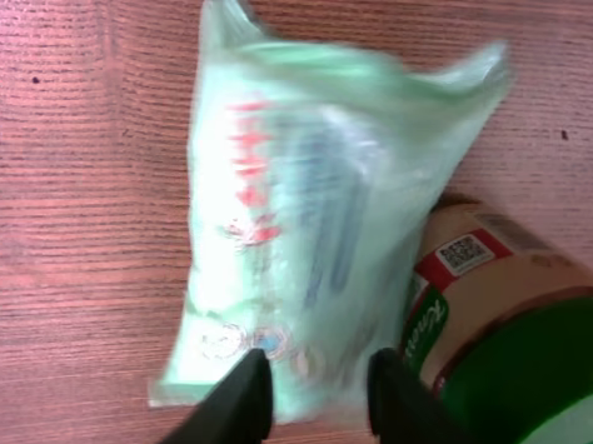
How far do I need to slide sideways to line up with the pale green packet?
Answer: Right: 0.3 cm.
Would the pale green packet remain out ahead of the end effector after it moves 2 cm forward?
[A] Yes [B] No
Answer: A
What's the gripper-frame vertical offset between the gripper's line and the pale green packet?
[A] up: 4.5 cm [B] down: 4.5 cm
Answer: A
